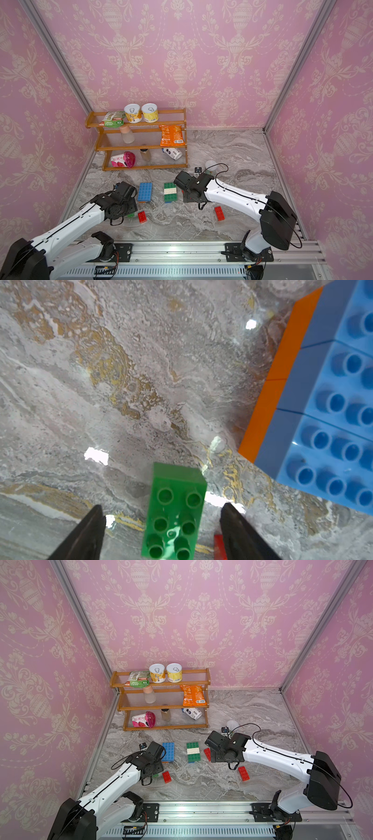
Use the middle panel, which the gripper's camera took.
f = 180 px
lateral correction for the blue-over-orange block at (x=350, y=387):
Right
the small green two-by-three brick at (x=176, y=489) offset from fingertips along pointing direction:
9 millimeters
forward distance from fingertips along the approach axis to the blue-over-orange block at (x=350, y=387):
12 millimeters
